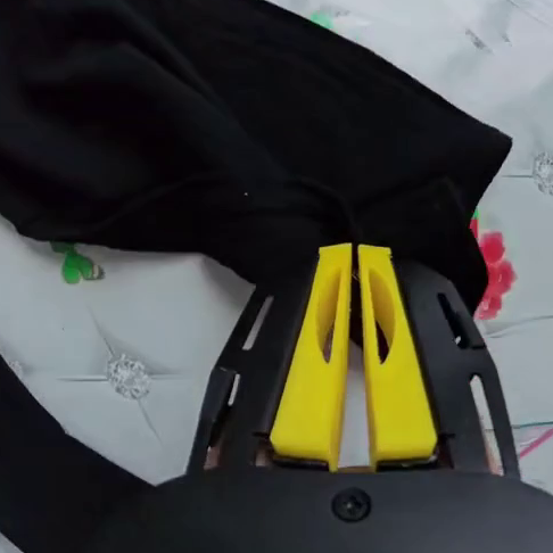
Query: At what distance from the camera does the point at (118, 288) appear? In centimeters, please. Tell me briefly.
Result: Maybe 22.8 cm.
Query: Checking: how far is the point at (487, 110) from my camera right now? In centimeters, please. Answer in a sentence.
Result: I'd estimate 18.8 cm.
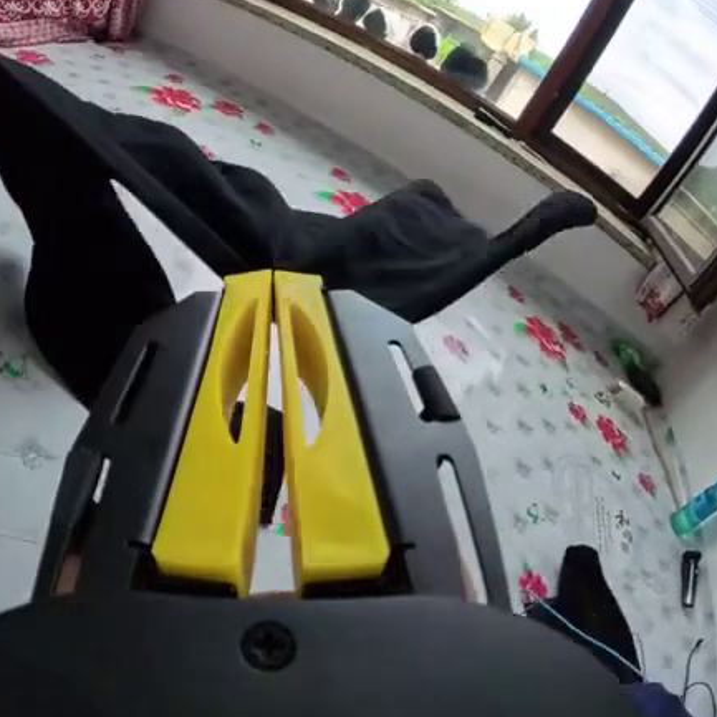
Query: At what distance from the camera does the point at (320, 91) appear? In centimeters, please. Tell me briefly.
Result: Maybe 180.4 cm.
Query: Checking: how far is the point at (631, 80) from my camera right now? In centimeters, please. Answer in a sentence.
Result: I'd estimate 174.6 cm.
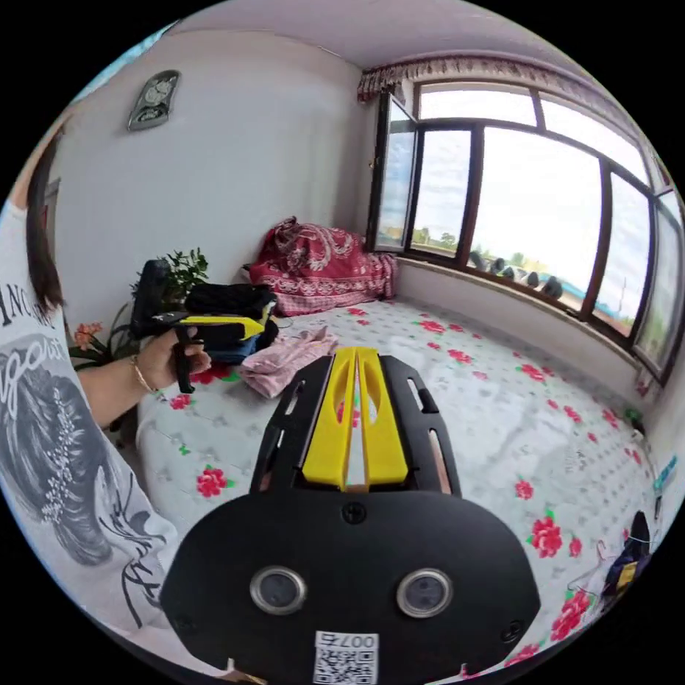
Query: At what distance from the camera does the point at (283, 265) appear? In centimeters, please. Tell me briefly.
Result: Maybe 143.5 cm.
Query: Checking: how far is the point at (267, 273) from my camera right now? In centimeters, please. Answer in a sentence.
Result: I'd estimate 136.5 cm.
